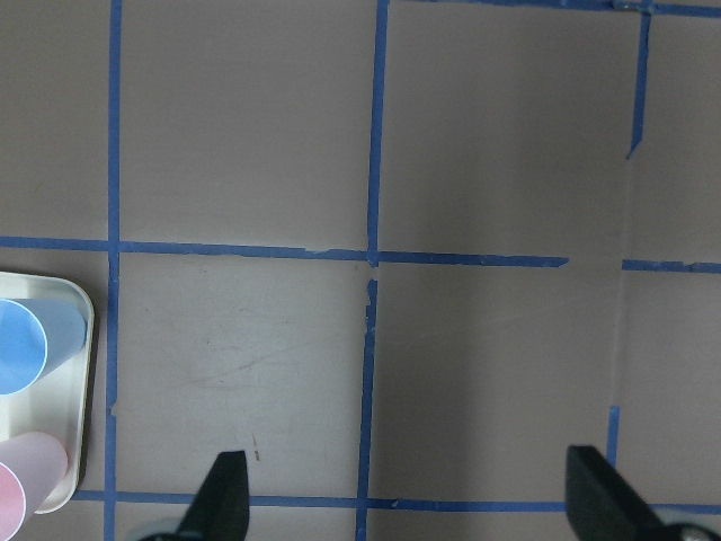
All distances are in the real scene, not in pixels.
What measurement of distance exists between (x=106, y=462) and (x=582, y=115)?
1.817ft

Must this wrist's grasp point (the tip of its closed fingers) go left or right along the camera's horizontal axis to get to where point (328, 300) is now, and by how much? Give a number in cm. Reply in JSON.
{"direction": "left", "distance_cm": 4.5}

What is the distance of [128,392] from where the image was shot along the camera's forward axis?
0.489 m

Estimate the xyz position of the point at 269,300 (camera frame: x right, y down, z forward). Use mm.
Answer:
(-88, 26, 489)

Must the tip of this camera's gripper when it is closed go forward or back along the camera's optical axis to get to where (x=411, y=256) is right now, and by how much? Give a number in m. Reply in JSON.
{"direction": "forward", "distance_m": 0.330}

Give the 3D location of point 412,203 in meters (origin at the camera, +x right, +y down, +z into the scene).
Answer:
(0.046, -0.065, 0.488)

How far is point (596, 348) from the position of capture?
0.500 metres

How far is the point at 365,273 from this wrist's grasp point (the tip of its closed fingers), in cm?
33.5

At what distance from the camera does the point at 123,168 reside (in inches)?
18.82

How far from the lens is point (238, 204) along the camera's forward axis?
483 mm

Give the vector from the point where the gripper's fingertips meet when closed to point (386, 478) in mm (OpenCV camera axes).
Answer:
(10, 140, 341)

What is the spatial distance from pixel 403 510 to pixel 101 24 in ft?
1.743

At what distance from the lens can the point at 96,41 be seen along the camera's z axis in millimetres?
471

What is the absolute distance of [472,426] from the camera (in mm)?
501

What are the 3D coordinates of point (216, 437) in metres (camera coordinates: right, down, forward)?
(-0.139, 0.156, 0.494)

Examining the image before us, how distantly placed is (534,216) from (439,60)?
170mm

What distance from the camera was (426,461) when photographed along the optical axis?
50.1 centimetres

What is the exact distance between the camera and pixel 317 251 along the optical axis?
48.7 centimetres

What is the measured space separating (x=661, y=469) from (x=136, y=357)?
1.692ft

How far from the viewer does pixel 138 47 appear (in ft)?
1.551

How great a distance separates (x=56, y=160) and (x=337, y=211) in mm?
260

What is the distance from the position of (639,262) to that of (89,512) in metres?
0.574
